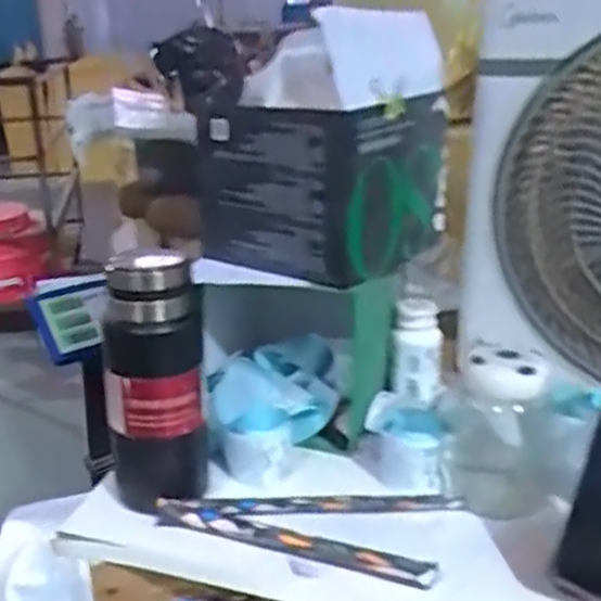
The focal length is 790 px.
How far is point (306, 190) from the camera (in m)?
0.695
